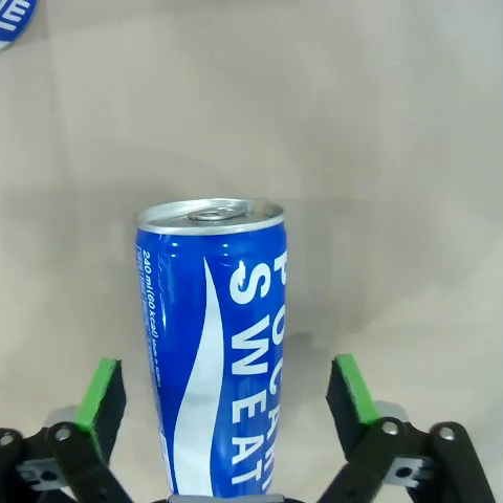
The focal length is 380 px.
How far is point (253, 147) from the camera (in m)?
0.138
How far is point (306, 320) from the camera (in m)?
0.156
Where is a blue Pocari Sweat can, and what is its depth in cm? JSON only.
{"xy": [216, 346], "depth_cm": 11.5}
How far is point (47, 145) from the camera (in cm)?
15.1
